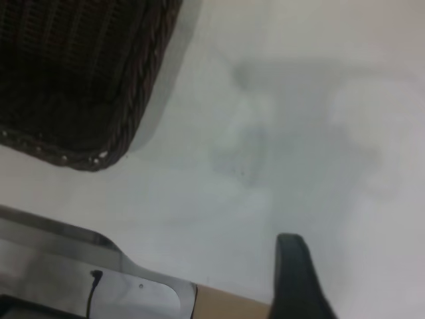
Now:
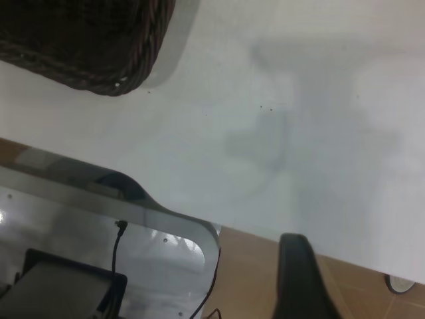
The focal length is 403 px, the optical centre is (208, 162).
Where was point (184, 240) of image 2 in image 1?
[160, 285]
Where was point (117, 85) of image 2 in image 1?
[96, 161]
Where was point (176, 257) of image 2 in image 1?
[152, 303]
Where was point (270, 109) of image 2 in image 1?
[242, 174]
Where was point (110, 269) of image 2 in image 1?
[84, 316]
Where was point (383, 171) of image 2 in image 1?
[348, 232]
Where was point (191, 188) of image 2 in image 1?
[166, 248]
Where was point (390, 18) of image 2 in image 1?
[350, 95]
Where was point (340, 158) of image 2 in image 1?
[308, 220]
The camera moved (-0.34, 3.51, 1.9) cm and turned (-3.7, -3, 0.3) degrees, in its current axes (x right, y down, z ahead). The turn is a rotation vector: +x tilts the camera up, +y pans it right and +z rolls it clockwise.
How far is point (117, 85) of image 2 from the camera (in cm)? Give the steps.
Match in image 1: (96, 161)
Lens distortion: small
With the camera's turn undone = (96, 161) rotated by (3.7, 3, -0.3) degrees = (118, 136)
Disparity in y = 136 − 85 = 51 px
Pixels from centre = 136 − 162 = -26 px
Depth = (focal length × move down − pixels from centre × move ahead) ÷ disparity = (403 × 3.51 − (-26) × 1.9) ÷ 51 = (1414.53 − (-49.4)) ÷ 51 = 1463.93 ÷ 51 = 28.7 cm
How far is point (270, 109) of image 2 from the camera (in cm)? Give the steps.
Match in image 1: (242, 174)
Lens distortion: small
With the camera's turn undone = (242, 174) rotated by (3.7, 3, -0.3) degrees = (263, 148)
Disparity in y = 148 − 109 = 39 px
Pixels from centre = 148 − 162 = -14 px
Depth = (focal length × move down − pixels from centre × move ahead) ÷ disparity = (403 × 3.51 − (-14) × 1.9) ÷ 39 = (1414.53 − (-26.6)) ÷ 39 = 1441.13 ÷ 39 = 37.0 cm
